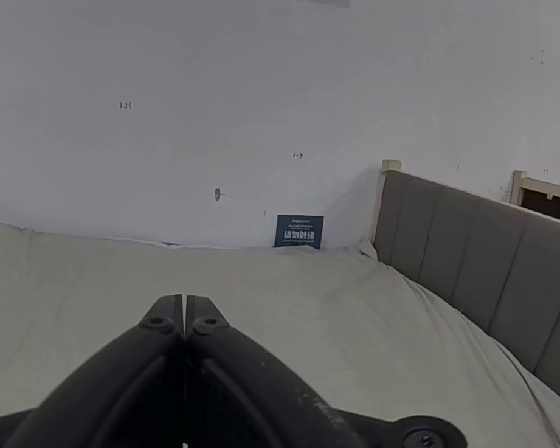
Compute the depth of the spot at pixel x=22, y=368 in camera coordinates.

~44cm

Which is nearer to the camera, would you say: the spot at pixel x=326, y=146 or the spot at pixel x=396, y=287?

The spot at pixel x=396, y=287

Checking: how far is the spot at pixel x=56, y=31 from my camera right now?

~87cm

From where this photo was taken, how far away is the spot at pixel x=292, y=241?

~130cm

